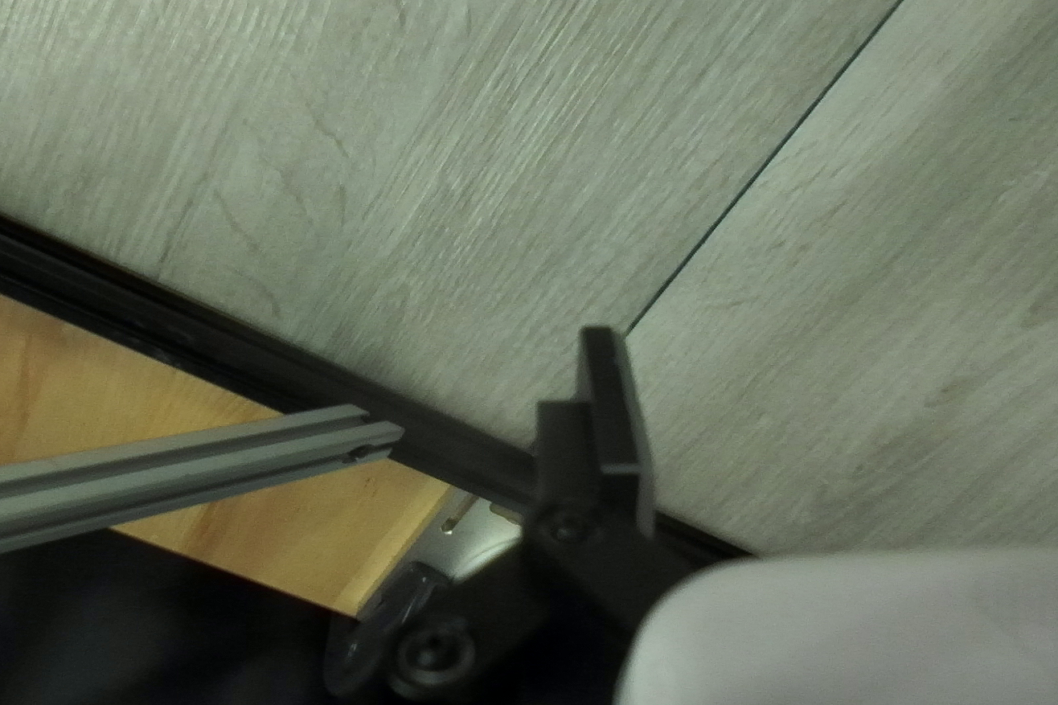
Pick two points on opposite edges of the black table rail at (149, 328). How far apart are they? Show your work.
Real span ~ 2.8 cm
Edges: (139, 352), (168, 289)
Apparent span = sqrt((168 - 139)**2 + (352 - 289)**2) = 69 px
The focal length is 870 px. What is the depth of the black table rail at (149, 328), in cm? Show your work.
Depth = focal length * real span / apparent span = 870 * 2.8 / 69 = 35.3 cm
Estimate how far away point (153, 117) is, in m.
0.310
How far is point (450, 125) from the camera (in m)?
0.312
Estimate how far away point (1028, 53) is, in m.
0.297
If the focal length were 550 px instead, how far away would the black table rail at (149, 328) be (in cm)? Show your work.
Depth = focal length * real span / apparent span = 550 * 2.8 / 69 = 22.3 cm
